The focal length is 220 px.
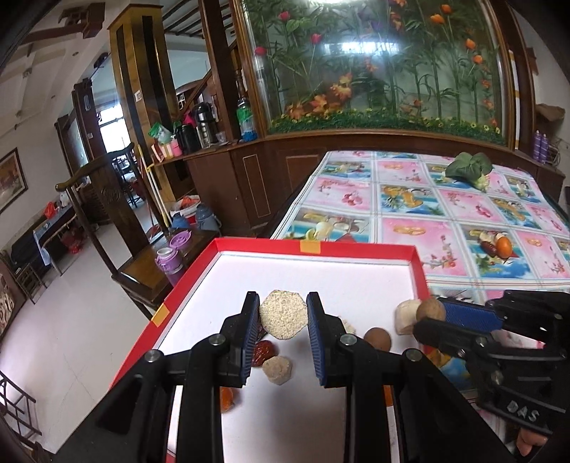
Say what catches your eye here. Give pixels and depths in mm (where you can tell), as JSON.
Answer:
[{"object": "red tray", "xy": [313, 246], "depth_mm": 257}, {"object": "green leafy vegetable", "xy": [468, 167]}]

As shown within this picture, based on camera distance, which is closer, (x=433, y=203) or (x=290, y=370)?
(x=290, y=370)

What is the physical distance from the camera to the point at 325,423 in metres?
0.12

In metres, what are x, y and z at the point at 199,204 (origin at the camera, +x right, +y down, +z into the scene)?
(-0.646, -0.285, 1.604)

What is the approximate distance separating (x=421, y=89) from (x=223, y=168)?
143.6 cm

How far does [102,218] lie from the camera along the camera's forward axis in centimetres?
292.7

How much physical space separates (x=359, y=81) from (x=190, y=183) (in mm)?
1741

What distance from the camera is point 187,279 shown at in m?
0.25

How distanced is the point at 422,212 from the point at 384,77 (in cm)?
117.7

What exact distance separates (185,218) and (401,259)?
5.453 feet

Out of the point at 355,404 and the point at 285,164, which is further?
the point at 285,164

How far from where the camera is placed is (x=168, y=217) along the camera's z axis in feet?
6.10

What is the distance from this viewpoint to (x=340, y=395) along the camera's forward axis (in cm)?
13.3

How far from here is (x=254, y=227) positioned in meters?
1.69

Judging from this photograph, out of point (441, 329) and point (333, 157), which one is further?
point (333, 157)

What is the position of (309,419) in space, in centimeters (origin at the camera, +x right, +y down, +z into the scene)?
(2.0, 13.1, 12.1)

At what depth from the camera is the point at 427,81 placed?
85.2cm

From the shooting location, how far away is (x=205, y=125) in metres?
1.52
